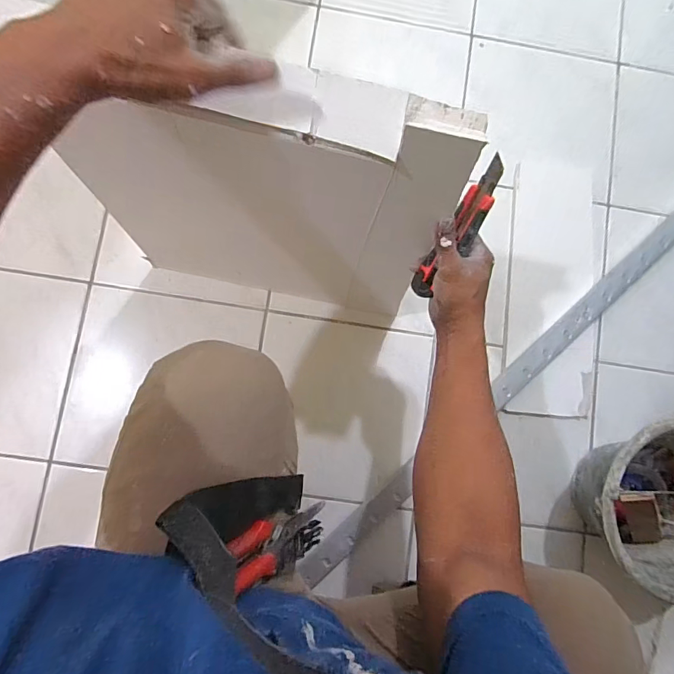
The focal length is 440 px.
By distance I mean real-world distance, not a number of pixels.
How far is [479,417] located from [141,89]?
391 millimetres

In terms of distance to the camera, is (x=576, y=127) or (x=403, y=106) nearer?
(x=403, y=106)

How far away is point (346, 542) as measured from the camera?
699 mm

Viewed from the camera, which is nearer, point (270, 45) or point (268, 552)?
point (268, 552)

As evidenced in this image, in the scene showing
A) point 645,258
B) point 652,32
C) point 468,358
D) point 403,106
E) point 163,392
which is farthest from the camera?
point 652,32

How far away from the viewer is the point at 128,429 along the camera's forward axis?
0.414 m

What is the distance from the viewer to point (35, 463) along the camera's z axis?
0.709 metres

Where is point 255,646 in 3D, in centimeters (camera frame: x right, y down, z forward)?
(-5.2, 19.9, 28.1)

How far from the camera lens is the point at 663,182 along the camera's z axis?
2.671 feet

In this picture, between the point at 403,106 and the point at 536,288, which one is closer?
the point at 403,106

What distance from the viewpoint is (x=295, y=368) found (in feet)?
2.489

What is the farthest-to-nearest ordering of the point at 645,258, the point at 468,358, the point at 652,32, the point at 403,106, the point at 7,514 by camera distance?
1. the point at 652,32
2. the point at 645,258
3. the point at 7,514
4. the point at 468,358
5. the point at 403,106

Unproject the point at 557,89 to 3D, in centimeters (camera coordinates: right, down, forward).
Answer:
(42.3, -47.1, 84.6)

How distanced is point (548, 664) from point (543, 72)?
962 mm

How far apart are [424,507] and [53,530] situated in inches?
24.67

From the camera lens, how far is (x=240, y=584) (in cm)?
38.2

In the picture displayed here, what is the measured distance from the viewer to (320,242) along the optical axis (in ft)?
1.884

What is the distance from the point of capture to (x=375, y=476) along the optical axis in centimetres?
73.1

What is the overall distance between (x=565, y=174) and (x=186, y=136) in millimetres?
691

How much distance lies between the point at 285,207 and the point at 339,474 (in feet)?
1.448

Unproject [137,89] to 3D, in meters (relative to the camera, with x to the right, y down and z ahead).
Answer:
(-0.133, -0.165, 0.307)

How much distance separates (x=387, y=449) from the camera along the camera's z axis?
29.06 inches

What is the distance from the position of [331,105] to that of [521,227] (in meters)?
0.552
